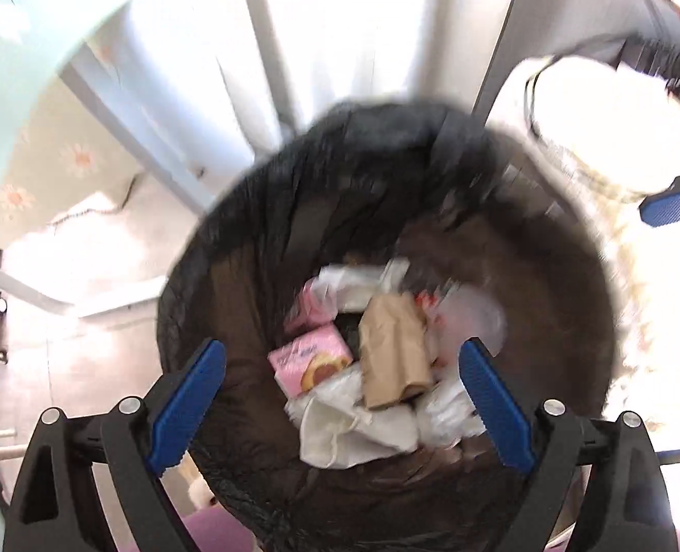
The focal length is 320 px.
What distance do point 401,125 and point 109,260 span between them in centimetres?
85.5

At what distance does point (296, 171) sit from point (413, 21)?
1.887 ft

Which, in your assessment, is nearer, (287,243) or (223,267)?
(223,267)

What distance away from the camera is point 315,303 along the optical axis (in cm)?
26.4

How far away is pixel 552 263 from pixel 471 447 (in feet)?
0.529

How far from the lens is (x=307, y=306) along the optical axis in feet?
0.869

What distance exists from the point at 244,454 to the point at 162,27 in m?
0.327

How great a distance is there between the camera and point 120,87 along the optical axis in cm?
20.7

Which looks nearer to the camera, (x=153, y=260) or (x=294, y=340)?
(x=294, y=340)

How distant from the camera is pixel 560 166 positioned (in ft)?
1.043

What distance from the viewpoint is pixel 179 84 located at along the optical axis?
0.224m

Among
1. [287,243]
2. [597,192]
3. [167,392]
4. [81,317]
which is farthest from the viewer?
[81,317]

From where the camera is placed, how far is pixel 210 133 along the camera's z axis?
291 mm

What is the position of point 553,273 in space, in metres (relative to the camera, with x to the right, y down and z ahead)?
(0.138, 0.001, 0.171)

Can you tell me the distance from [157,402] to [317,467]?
0.544 feet

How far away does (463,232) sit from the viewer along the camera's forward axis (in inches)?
9.17

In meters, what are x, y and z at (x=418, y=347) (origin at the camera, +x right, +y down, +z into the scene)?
(0.060, 0.055, 0.234)

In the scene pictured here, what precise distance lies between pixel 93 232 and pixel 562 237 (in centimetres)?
104.9

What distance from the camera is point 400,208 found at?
0.738ft

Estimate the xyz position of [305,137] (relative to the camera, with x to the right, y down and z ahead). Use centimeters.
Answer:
(-1.9, -7.6, 16.1)

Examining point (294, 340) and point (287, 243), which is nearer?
point (287, 243)

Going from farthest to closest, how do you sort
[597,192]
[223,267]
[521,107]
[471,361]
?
[521,107] → [597,192] → [223,267] → [471,361]

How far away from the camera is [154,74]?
0.655 feet
